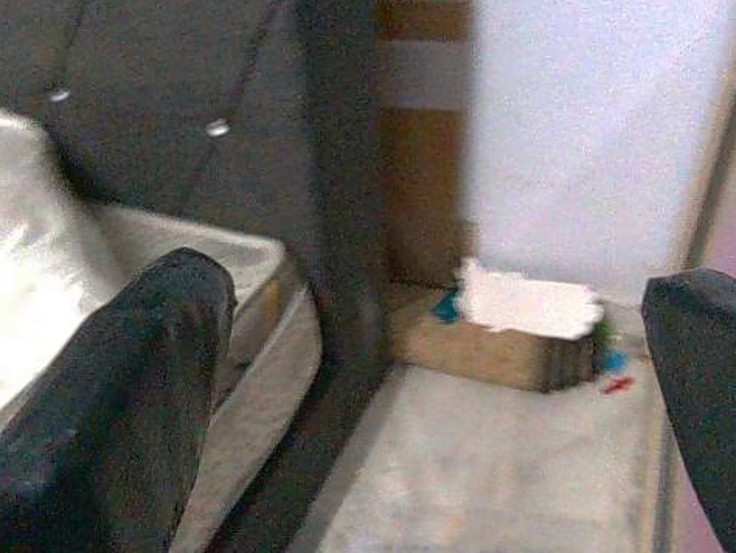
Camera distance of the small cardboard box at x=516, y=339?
Looks like 110 cm.
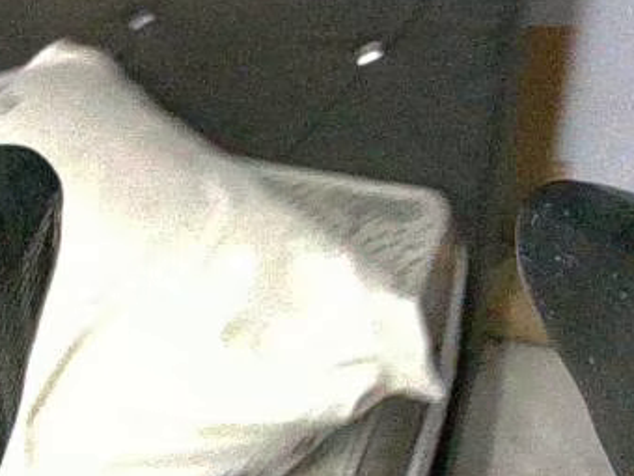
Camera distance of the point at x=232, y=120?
Looks like 85 cm.
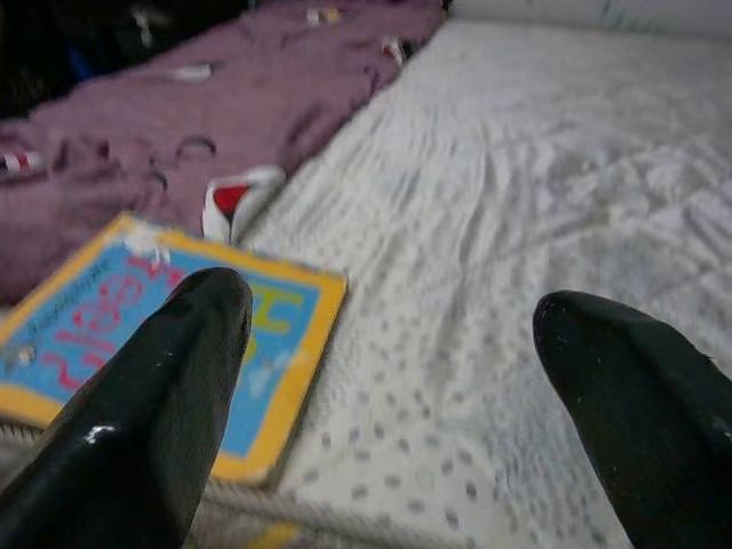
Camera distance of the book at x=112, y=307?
Looks like 30 cm.
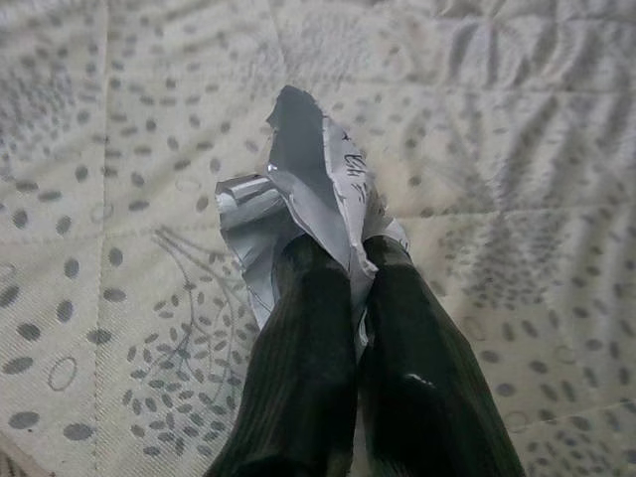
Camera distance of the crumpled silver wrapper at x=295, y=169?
Looks like 9 cm.
